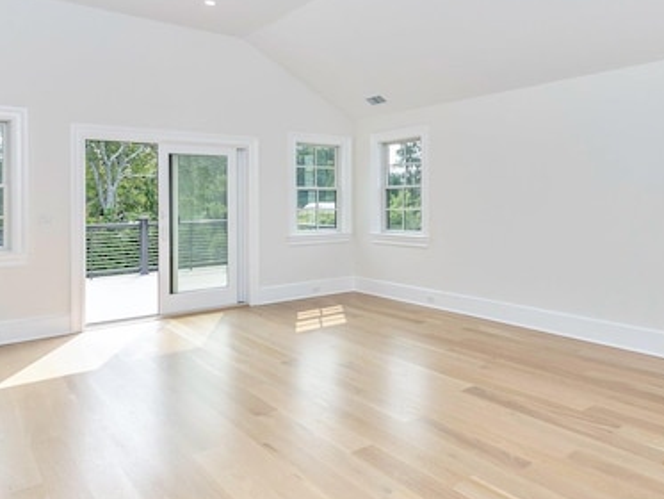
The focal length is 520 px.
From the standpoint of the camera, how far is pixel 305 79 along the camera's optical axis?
672 centimetres

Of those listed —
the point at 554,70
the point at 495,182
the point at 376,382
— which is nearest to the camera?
the point at 376,382

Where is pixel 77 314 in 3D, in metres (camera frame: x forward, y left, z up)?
(5.63, 2.49, -0.61)

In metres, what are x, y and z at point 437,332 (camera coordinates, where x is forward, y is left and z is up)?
(5.19, -1.06, -0.81)

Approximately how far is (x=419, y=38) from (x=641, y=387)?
3.60 meters

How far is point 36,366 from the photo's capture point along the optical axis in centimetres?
461

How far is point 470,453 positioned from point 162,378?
2.40 metres

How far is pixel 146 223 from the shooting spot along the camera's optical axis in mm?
9765

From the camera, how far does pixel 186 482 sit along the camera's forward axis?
2690mm

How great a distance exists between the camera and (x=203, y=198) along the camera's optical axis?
6.44 m

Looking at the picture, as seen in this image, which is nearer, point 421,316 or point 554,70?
point 554,70

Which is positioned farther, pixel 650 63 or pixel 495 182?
pixel 495 182

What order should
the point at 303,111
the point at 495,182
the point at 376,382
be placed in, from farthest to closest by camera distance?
the point at 303,111 → the point at 495,182 → the point at 376,382

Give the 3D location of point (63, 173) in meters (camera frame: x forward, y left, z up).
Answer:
(5.42, 2.60, 0.77)

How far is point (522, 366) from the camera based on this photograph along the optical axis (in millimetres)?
4111

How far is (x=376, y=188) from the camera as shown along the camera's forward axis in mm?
7132

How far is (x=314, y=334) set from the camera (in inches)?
208

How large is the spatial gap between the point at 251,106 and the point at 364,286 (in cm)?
285

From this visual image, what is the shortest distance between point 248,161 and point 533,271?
362 centimetres

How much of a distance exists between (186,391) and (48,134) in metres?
3.07

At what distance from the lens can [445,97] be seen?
578cm

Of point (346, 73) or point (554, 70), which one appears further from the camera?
point (346, 73)

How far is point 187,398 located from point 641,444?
9.22ft
